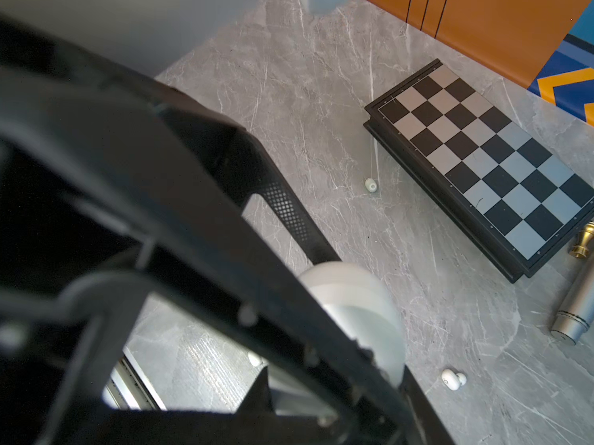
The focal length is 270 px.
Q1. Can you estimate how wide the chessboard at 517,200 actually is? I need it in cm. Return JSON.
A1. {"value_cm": 16.1}

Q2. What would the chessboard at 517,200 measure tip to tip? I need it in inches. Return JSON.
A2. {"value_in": 12.4}

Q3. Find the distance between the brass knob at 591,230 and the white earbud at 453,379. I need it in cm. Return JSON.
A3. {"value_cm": 26.0}

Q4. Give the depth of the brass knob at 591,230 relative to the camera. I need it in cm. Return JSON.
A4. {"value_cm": 35.1}

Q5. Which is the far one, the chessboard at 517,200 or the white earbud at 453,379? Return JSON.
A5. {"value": "chessboard"}

